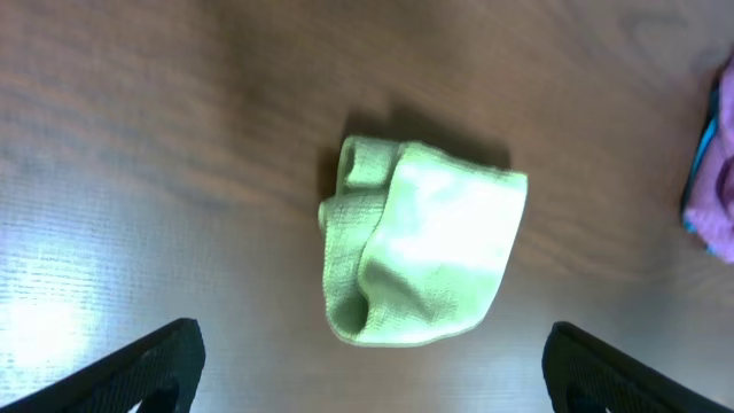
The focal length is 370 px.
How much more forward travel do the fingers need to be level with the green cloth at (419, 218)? roughly 5.3 inches
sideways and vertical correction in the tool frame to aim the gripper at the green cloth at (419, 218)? right: 1.2 inches / down: 1.4 inches
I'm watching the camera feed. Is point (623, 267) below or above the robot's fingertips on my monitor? above
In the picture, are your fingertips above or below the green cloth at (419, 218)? below
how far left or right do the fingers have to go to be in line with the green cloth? right: 1.2 inches
